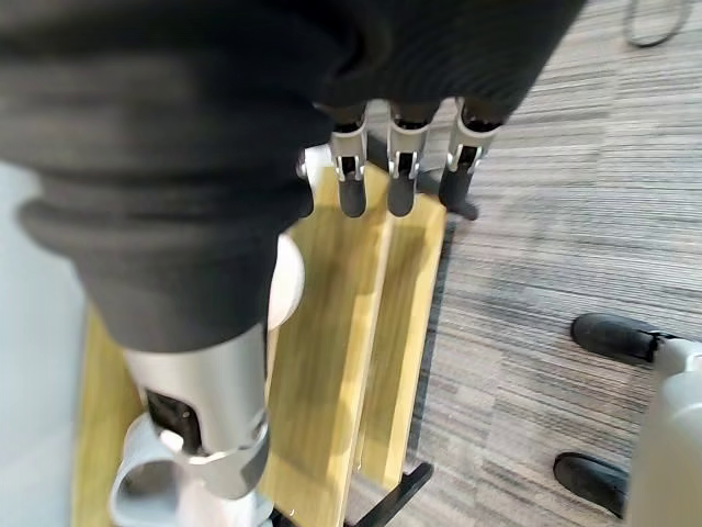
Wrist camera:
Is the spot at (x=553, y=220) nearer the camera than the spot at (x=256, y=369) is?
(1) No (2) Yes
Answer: 1
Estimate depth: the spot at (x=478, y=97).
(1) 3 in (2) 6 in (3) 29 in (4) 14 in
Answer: 1
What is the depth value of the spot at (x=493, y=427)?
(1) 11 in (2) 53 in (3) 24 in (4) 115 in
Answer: 3
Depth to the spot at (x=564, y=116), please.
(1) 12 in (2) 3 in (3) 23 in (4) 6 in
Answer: 3
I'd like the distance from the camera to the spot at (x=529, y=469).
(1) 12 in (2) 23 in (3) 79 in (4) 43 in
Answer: 2
